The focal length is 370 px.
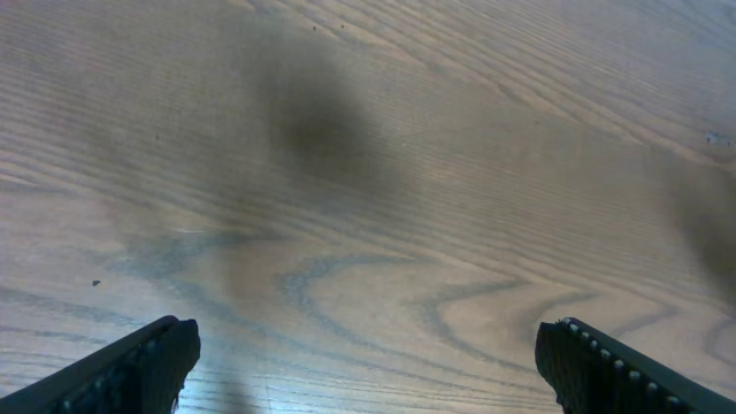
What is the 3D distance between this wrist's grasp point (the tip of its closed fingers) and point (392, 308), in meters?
0.204

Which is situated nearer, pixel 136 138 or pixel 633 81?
pixel 136 138

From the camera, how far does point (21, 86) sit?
0.804ft

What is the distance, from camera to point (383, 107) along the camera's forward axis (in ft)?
1.073

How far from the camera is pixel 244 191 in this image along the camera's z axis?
276mm

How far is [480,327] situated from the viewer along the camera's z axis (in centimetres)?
31.4

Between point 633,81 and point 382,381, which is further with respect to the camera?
point 633,81

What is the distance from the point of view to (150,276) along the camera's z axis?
24.6 cm

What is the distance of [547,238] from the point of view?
355mm

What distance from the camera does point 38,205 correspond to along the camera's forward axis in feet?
0.769

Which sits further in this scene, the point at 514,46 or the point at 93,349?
the point at 514,46

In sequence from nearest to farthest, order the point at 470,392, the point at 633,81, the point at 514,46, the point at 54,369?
the point at 54,369 → the point at 470,392 → the point at 514,46 → the point at 633,81

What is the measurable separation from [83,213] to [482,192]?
307mm

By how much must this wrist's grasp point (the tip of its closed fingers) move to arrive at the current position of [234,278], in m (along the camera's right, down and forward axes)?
(-0.095, 0.016, 0.166)

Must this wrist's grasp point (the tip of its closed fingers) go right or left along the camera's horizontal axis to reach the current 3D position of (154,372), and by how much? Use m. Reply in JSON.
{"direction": "left", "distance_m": 0.047}

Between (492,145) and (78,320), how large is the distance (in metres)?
0.348

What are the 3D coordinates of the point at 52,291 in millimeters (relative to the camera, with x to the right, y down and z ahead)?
(-196, 52, 228)

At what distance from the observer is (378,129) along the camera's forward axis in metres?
0.322

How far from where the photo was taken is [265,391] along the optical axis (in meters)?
0.253

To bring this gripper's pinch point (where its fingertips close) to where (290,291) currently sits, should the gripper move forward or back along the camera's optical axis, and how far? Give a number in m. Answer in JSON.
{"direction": "forward", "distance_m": 0.176}

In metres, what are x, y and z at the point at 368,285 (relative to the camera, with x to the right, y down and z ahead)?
(-0.002, 0.061, 0.291)

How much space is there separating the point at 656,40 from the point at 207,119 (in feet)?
1.797

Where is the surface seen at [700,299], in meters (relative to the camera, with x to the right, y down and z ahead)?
(0.361, 0.101, 0.404)

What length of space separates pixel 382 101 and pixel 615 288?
0.965 feet

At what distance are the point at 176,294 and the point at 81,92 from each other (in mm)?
155

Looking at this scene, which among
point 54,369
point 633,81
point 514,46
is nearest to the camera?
point 54,369

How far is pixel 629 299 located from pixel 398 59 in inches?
12.95
